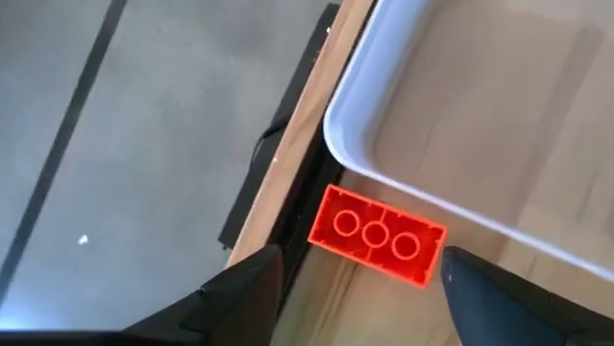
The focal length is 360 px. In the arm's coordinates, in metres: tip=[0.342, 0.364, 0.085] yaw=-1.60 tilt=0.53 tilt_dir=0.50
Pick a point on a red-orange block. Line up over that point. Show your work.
Red-orange block: at (383, 237)
Spot straight below the gripper: (396, 255)
Gap right in the image ≈ -0.006 m
Gap up in the image ≈ 0.009 m
Image right, in the arm's axes = (cos(yaw), sin(yaw)) = (cos(-1.60), sin(-1.60)) = (-0.029, -1.000)
Image up, in the arm's axes = (-sin(yaw), cos(yaw)) = (1.000, -0.029)
Move = gap right × image right + gap up × image up = -0.006 × (-0.029, -1.000) + 0.009 × (1.000, -0.029) = (0.009, 0.006) m
Target = tip + move = (0.342, 0.364) + (0.009, 0.006) = (0.351, 0.370) m
Distance to move = √(0.009² + 0.006²) = 0.011 m
Already lined up (within 0.02 m)? 0.011 < 0.02, so yes
